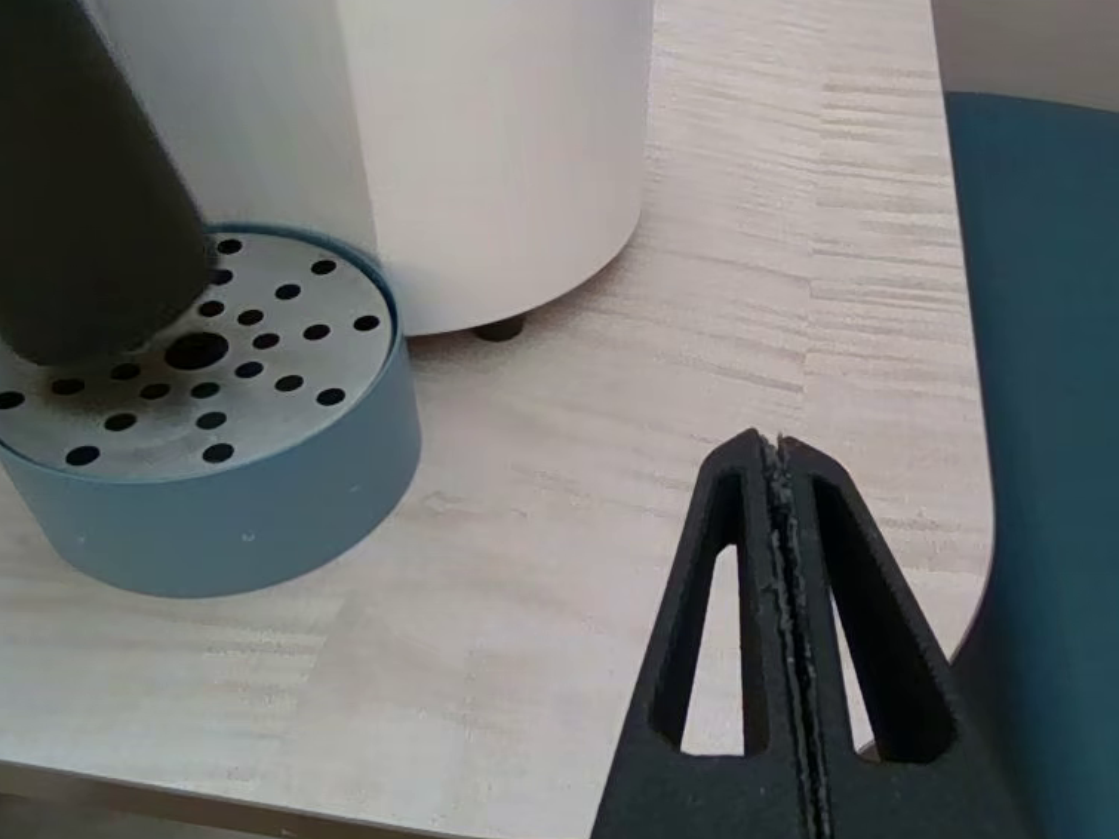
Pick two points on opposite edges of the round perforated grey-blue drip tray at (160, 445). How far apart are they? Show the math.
Real size ≈ 11.2 cm
Edge pixels: (27, 502), (403, 342)
Size in pixels = sqrt((403 - 27)^2 + (502 - 342)^2) = 409 px
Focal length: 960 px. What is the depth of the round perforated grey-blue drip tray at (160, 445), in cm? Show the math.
Depth = focal length * real size / size in pixels = 960 * 11.2 / 409 = 26.3 cm
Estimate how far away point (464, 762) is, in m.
0.257
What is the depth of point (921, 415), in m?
0.369
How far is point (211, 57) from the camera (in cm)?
27.7
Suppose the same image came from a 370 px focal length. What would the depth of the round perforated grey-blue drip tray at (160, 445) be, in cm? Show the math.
Depth = focal length * real size / size in pixels = 370 * 11.2 / 409 = 10.1 cm
